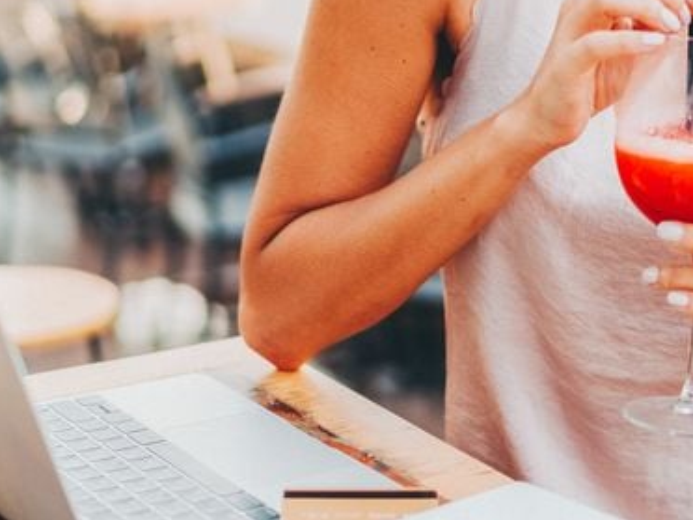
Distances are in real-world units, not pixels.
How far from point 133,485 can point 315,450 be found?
0.14 meters

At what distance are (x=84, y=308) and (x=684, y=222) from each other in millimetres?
1951

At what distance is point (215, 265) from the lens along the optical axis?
4149 millimetres

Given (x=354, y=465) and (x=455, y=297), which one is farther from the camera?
(x=455, y=297)

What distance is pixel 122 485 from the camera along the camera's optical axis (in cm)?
114

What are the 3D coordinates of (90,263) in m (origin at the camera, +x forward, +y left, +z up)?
(5.07, 0.78, -0.01)

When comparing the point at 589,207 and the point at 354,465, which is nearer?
the point at 354,465

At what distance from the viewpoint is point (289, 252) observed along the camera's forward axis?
56.9 inches

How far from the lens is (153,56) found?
5.54m

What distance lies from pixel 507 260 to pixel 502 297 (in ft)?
0.12

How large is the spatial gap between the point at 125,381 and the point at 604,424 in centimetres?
42

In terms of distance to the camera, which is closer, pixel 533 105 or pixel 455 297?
pixel 533 105

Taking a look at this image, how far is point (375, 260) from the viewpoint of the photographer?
1.40m

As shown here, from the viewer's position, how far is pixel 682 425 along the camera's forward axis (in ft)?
4.04

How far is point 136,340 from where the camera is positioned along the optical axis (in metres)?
4.34

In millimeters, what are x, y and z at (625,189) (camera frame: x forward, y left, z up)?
(1321, -228, 57)

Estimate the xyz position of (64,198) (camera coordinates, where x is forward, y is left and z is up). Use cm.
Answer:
(590, 100, 22)

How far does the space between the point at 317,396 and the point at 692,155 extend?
381mm

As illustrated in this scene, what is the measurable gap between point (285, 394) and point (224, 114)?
279 centimetres

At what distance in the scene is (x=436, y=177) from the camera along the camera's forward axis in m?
1.35

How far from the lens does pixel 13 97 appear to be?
587 cm
